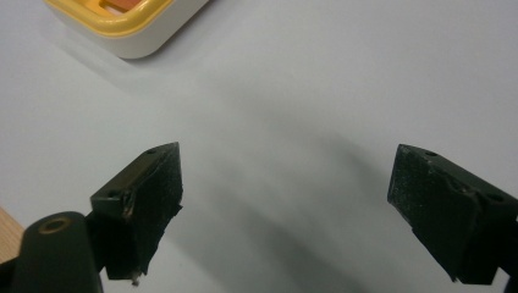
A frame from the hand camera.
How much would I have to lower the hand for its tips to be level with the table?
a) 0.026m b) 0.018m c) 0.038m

c) 0.038m

